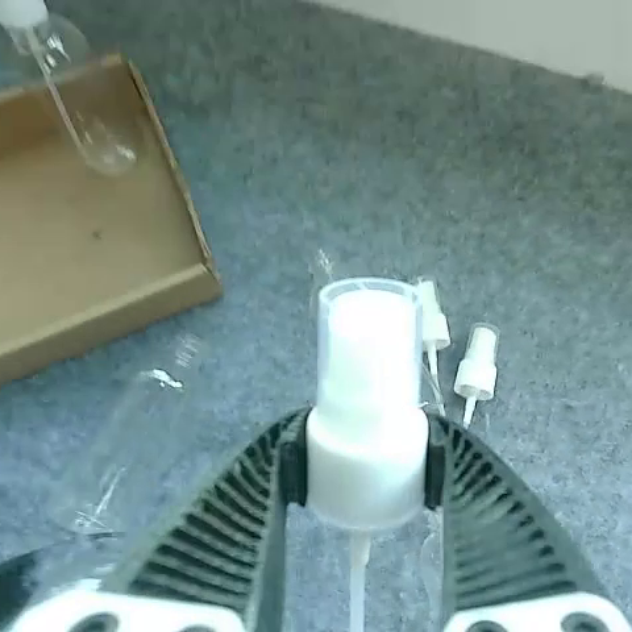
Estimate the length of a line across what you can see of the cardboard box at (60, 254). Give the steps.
Actual size ≈ 15.5 cm
Edges: (4, 91), (92, 347)
Apparent size = √((92 - 4)² + (347 - 91)²) = 271 px
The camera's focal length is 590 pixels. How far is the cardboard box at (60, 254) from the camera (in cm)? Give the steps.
Distance from the camera = focal length · actual size / apparent size = 590 · 15.5 / 271 = 33.7 cm
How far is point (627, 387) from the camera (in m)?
0.348
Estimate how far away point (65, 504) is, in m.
0.318
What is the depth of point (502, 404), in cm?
34.2
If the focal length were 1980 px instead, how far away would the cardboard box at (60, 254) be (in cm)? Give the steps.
Distance from the camera = focal length · actual size / apparent size = 1980 · 15.5 / 271 = 113.2 cm
